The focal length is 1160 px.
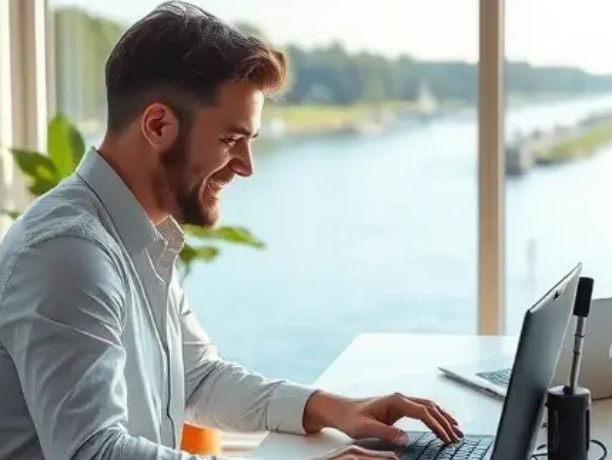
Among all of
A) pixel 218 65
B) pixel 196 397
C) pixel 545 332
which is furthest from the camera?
pixel 196 397

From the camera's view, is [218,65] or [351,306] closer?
[218,65]

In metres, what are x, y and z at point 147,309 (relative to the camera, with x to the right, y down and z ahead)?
(-0.24, 0.12, 1.80)

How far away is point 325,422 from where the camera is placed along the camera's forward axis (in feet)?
6.38

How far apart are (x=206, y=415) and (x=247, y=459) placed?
0.53 meters

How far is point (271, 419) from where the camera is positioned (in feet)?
6.53

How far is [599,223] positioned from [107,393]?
272 cm

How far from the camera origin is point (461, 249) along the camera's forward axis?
4009 millimetres

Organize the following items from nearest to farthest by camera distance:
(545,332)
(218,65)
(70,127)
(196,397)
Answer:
(545,332)
(218,65)
(196,397)
(70,127)

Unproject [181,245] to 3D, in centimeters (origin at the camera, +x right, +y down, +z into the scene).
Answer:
(-20, 2, 191)

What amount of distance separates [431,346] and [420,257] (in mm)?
1432

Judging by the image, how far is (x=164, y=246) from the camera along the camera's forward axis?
1.83 metres

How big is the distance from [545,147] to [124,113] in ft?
7.80

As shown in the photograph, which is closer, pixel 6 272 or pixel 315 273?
pixel 6 272

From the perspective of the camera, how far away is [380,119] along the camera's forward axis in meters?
4.04

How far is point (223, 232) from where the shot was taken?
12.5ft

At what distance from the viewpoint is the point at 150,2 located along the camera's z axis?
13.6 ft

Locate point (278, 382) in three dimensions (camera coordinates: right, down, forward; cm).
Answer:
(-5, 27, 204)

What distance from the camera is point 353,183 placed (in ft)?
13.4

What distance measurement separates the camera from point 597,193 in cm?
391

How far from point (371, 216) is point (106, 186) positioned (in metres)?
2.36

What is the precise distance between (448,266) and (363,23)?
2.93 feet

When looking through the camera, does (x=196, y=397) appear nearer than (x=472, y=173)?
Yes
